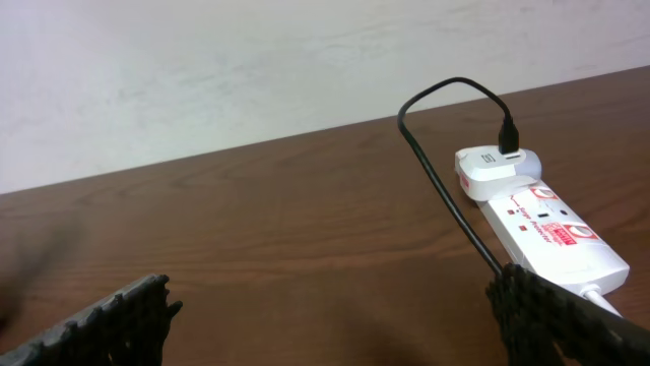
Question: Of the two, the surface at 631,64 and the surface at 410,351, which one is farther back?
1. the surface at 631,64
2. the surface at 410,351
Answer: 1

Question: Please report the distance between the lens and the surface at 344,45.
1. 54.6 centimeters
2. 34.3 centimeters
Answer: 1

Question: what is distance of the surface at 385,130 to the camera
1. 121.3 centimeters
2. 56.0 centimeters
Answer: 2

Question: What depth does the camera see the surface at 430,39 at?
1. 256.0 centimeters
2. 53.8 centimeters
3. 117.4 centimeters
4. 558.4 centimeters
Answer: 2

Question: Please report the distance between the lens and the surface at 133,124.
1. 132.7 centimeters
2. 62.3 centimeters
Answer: 2

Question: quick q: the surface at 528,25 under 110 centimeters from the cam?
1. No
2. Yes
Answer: 2

